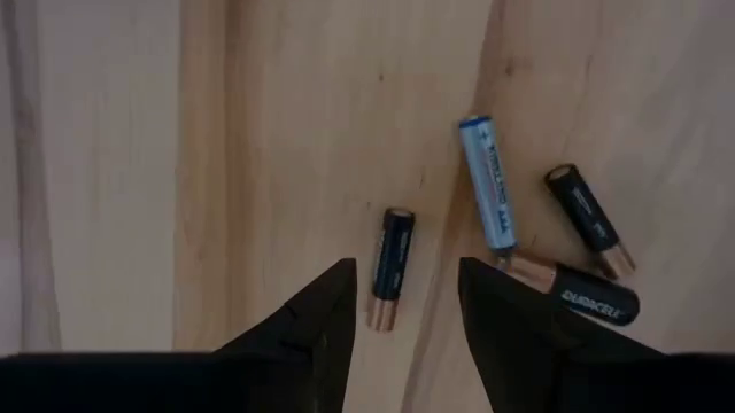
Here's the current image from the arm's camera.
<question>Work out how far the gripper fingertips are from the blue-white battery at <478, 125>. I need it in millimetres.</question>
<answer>50 millimetres</answer>
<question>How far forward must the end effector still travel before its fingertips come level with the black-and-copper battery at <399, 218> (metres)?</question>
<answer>0.018 metres</answer>
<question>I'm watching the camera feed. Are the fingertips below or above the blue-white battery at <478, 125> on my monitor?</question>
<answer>below</answer>
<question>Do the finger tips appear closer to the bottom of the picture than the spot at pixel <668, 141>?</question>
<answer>yes</answer>
